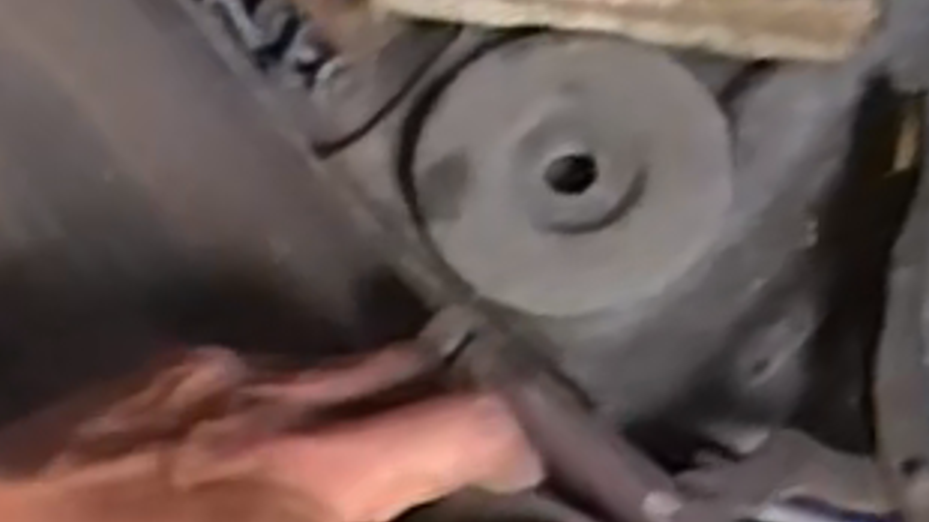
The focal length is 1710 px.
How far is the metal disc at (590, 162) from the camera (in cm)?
50.3
